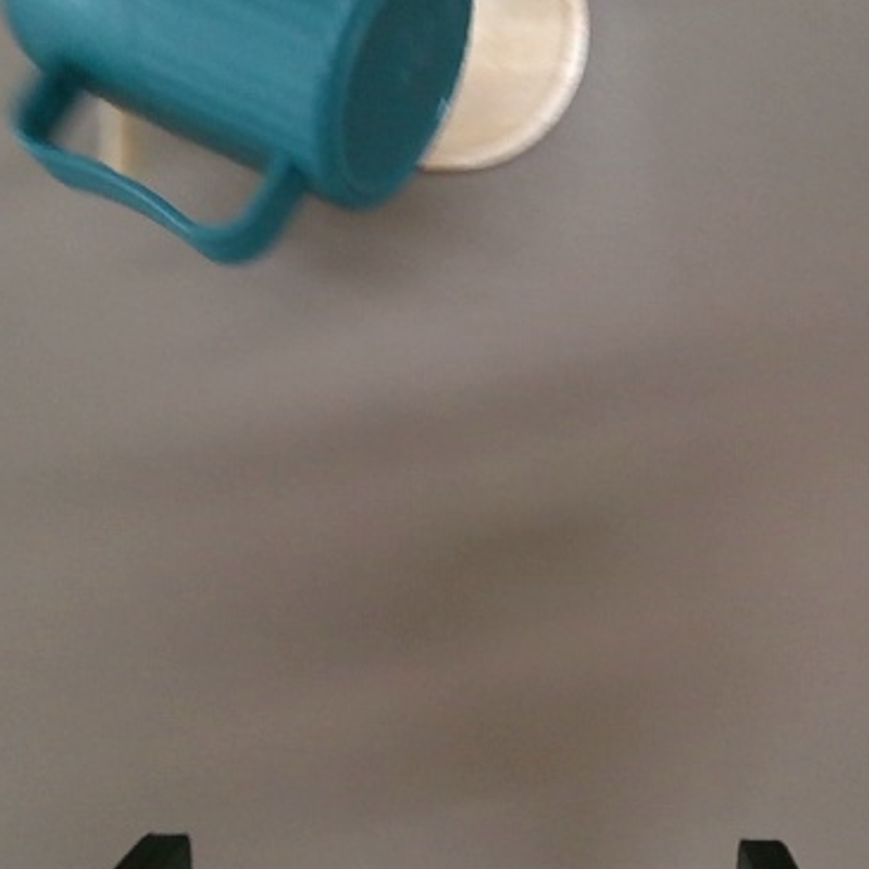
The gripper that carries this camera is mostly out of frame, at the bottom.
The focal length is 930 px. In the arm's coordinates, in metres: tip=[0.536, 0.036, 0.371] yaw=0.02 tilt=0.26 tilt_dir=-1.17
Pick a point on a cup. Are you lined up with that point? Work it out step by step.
Cup: pixel (296, 51)
Spot straight below the gripper: (442, 402)
Gap right in the image ≈ -0.037 m
Gap up in the image ≈ 0.151 m
Image right, in the arm's axes = (cos(yaw), sin(yaw)) = (cos(0.02), sin(0.02)) = (1.000, 0.020)
Image up, in the arm's axes = (-sin(yaw), cos(yaw)) = (-0.020, 1.000)
Move = gap right × image right + gap up × image up = -0.037 × (1.000, 0.020) + 0.151 × (-0.020, 1.000) = (-0.040, 0.150) m
Target = tip + move = (0.536, 0.036) + (-0.040, 0.150) = (0.496, 0.186) m
Distance to move = √((-0.040)² + 0.150²) = 0.155 m
Lined up (within 0.02 m)? 0.155 ≥ 0.02, so no
